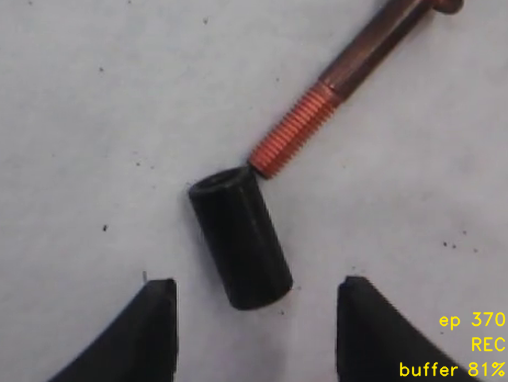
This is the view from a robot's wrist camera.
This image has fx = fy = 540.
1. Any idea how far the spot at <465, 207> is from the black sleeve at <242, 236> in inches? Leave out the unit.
3.0
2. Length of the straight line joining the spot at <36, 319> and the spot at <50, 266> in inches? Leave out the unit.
0.6
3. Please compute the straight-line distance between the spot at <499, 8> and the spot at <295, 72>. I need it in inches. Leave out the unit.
2.5
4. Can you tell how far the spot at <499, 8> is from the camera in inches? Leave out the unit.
6.2
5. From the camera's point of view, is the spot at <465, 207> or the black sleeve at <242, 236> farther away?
spot at <465, 207>
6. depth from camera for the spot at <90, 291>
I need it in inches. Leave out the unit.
6.3
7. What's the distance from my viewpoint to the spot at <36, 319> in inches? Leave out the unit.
6.3
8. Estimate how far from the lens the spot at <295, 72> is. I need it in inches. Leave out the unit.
6.0
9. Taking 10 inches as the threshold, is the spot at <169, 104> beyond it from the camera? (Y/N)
N
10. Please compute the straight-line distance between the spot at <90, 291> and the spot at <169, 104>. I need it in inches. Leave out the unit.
2.3
